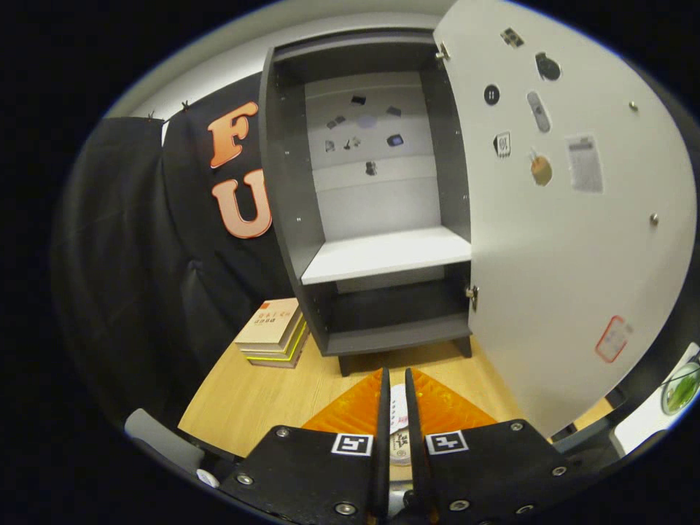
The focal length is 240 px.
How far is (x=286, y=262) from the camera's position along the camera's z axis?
0.403 metres

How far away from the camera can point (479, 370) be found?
16.42 inches

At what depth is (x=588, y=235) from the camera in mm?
124

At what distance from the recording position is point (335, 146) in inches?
23.32

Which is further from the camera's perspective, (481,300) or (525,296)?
(481,300)

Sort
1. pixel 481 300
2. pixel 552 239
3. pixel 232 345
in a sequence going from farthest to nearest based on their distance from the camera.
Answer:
pixel 232 345 → pixel 481 300 → pixel 552 239

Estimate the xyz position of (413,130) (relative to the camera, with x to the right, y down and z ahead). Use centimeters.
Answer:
(15.6, -42.9, 56.2)

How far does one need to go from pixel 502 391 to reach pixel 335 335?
1.286 ft

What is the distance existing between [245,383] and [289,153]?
643mm

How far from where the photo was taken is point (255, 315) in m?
0.676

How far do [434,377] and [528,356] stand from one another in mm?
259

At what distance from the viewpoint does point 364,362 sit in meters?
0.542

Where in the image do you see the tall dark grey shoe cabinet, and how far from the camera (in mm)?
[367,219], 660 mm

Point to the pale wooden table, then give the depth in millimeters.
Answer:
[251, 394], 482 millimeters

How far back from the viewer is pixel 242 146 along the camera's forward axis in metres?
0.724

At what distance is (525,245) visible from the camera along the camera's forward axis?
8.90 inches

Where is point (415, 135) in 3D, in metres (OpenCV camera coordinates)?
(0.163, -0.415, 0.566)

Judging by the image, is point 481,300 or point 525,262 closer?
point 525,262

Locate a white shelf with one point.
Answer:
(386, 254)

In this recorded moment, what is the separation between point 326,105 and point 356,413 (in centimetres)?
75.3
